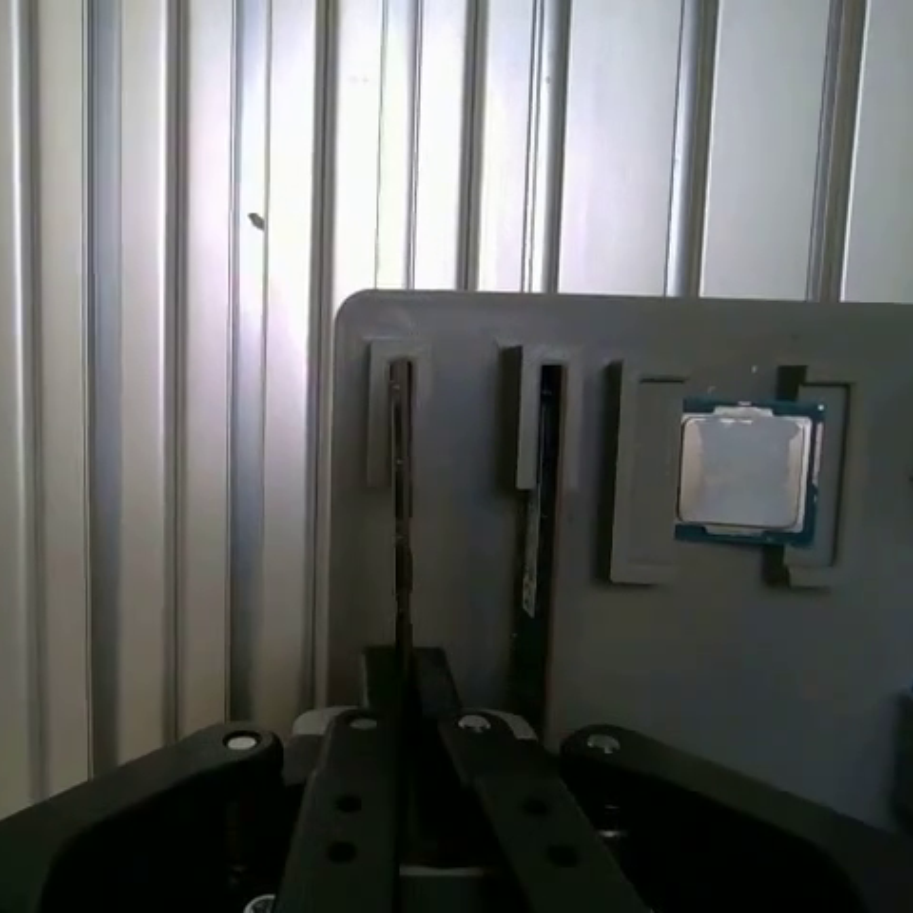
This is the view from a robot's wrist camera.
To grasp the processor chip, the gripper must open about three centimetres.
